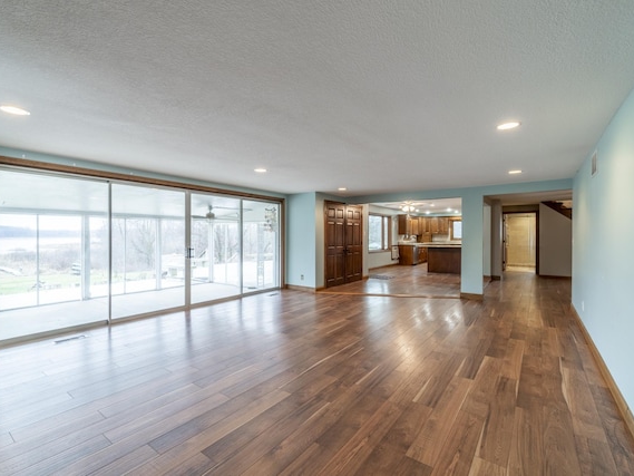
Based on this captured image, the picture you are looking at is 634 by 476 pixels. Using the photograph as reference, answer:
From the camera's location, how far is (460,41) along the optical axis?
1.63m

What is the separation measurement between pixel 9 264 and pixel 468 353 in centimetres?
663

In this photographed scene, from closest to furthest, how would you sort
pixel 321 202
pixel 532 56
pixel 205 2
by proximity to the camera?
pixel 205 2 < pixel 532 56 < pixel 321 202

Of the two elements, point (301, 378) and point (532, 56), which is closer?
point (532, 56)

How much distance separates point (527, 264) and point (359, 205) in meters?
8.31

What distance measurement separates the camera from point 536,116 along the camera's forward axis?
2.70 meters

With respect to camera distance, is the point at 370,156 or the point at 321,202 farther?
the point at 321,202

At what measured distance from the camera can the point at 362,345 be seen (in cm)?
376

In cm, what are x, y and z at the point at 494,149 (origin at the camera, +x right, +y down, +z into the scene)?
(209, -104, 375)

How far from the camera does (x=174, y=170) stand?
4.78m

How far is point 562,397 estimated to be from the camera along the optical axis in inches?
101

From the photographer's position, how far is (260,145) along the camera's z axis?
3.51 metres

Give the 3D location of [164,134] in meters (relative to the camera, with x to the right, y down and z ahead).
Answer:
(-1.56, -1.05, 3.11)

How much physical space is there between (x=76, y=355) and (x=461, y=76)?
4.55 metres

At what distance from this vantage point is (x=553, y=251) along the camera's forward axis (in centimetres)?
953

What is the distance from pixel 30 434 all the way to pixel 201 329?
2357mm

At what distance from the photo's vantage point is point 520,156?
409 cm

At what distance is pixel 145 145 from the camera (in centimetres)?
349

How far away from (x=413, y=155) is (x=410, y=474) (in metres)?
3.35

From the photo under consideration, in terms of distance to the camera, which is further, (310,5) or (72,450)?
(72,450)

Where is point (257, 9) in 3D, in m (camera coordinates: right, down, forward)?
(-0.26, -1.02, 1.37)

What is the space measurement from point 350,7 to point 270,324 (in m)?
4.05

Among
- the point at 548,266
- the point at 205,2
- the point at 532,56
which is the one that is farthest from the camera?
the point at 548,266
